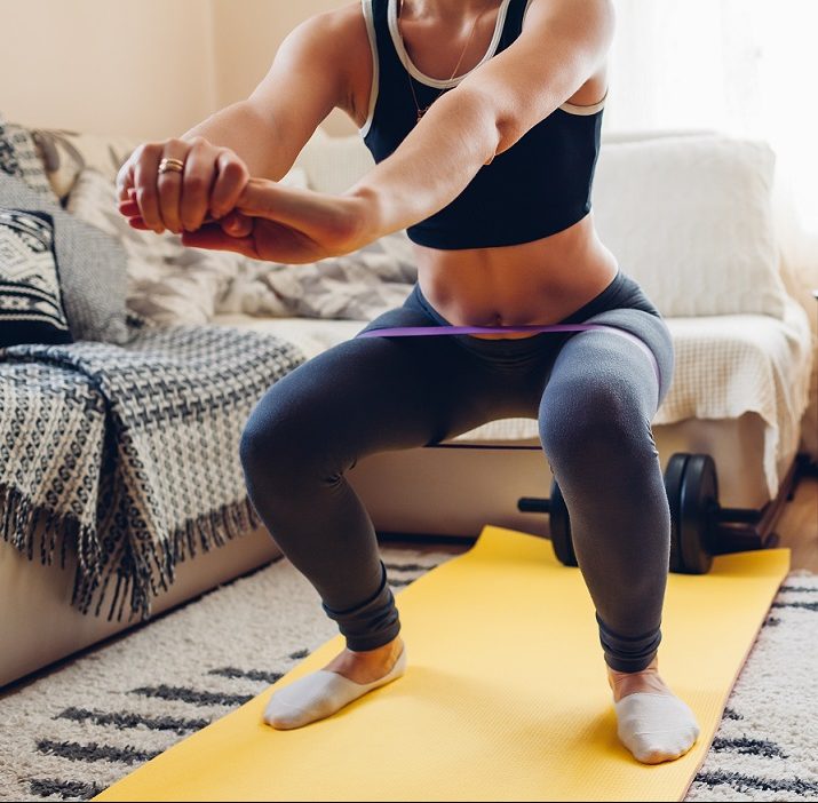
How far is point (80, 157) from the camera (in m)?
2.645
